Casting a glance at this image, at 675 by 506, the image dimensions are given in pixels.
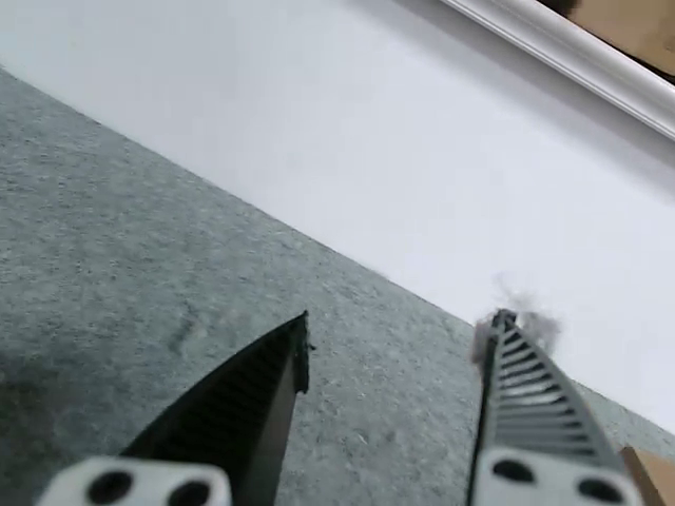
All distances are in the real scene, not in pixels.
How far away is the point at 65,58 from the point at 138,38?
78 millimetres

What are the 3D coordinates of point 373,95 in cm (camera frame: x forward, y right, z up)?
(41.8, 3.2, 13.9)

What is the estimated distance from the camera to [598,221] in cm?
43.5

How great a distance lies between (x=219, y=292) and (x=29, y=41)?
32.3 cm

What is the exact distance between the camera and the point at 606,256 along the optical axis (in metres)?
0.448

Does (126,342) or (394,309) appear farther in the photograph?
(394,309)

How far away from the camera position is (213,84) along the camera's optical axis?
0.435 metres

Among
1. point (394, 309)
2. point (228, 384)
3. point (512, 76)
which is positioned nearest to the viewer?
point (228, 384)

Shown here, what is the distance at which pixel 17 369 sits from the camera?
0.224 m

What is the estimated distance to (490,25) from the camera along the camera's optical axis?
0.371 meters

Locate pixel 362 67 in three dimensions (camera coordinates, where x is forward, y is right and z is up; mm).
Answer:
(410, 21, 160)

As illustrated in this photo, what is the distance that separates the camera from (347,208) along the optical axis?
0.464 meters

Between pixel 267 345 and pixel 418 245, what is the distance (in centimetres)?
36.7

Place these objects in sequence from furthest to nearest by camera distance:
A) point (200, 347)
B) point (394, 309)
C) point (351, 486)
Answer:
1. point (394, 309)
2. point (200, 347)
3. point (351, 486)

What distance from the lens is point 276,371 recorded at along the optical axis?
4.23 inches

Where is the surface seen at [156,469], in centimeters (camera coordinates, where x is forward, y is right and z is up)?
(7.4, -2.8, -3.4)

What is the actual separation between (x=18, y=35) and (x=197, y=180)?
213 mm

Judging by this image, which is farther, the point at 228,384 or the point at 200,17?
the point at 200,17

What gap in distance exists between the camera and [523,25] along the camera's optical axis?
1.201ft

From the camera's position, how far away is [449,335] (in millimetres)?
452

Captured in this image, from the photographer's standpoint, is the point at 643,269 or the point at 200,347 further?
the point at 643,269

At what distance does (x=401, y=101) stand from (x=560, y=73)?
0.129 meters

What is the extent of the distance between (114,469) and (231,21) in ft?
1.357
